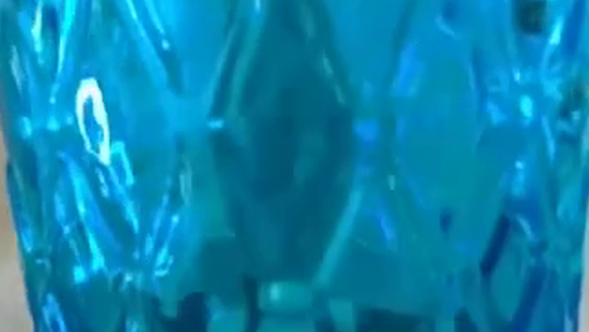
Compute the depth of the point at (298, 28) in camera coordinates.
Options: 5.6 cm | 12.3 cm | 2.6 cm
5.6 cm
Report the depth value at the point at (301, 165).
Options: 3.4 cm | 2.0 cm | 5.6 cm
5.6 cm
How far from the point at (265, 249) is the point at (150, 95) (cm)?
1.8 cm.
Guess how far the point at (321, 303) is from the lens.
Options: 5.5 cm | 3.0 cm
5.5 cm
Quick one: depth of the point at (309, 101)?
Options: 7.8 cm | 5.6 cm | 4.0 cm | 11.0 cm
5.6 cm
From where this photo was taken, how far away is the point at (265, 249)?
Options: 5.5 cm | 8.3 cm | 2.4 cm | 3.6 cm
5.5 cm
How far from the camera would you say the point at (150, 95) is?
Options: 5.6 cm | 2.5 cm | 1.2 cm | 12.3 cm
5.6 cm
